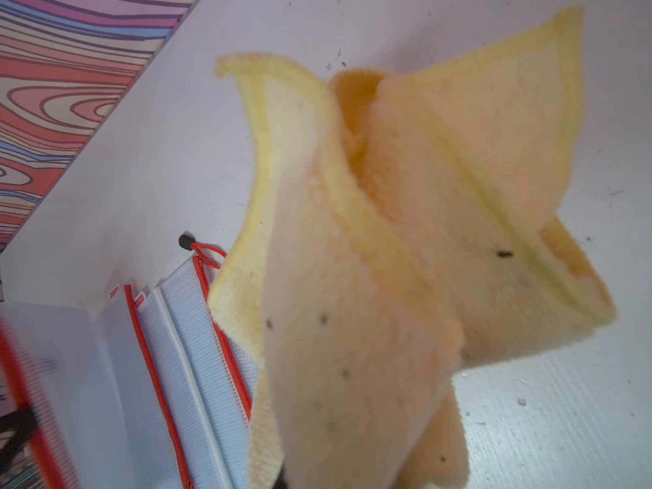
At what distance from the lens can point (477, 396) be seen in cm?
18.3

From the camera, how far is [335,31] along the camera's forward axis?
24.4cm

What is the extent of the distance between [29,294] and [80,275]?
20.1 centimetres

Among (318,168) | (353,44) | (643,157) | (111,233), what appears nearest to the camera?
(318,168)

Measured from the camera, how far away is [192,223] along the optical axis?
1.063ft

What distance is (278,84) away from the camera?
70 millimetres

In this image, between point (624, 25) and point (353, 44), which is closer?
point (624, 25)

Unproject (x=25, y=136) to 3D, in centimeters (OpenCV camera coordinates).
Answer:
(-46.4, -15.6, 44.3)

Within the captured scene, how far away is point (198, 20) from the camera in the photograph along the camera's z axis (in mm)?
332

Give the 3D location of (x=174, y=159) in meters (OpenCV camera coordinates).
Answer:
(-0.185, -0.097, 0.344)

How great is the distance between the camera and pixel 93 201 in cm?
43.2

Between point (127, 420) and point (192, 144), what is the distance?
34.3 cm

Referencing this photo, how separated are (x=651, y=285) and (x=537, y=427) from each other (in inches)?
3.97

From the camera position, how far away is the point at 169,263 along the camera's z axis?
0.341 meters

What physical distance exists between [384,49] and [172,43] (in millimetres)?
285

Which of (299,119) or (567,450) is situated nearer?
(299,119)

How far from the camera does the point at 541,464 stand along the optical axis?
165mm
